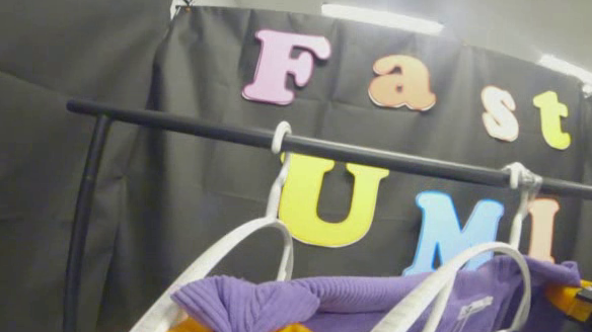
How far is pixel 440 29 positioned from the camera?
2.759 m

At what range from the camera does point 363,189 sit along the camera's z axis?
0.980m

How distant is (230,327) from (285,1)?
3283mm

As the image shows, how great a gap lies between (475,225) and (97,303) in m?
1.205

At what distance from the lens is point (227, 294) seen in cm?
11.8

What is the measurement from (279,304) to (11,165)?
0.770m

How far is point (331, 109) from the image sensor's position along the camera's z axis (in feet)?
3.514

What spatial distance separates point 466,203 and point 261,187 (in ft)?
2.197

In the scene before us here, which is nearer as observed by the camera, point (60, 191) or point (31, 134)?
point (31, 134)

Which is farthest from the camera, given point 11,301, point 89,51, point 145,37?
point 145,37

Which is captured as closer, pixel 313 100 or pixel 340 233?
pixel 340 233

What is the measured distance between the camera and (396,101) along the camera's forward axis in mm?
1075

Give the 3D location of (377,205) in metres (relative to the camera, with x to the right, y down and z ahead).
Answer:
(0.252, 0.141, 0.960)

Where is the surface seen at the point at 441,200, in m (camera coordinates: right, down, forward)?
(0.461, 0.131, 0.940)

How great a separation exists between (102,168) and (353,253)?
0.785 meters

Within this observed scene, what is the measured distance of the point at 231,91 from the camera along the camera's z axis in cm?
108.6

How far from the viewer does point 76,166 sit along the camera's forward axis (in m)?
0.759

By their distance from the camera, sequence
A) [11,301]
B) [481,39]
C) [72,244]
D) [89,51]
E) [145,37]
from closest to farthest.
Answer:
[72,244]
[11,301]
[89,51]
[145,37]
[481,39]

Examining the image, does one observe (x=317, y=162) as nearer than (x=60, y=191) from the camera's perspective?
No

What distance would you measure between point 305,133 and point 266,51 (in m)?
0.405

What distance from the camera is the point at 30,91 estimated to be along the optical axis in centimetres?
57.4

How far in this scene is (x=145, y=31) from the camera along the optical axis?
1043 mm

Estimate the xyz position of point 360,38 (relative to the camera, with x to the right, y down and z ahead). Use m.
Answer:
(0.276, -0.553, 1.169)
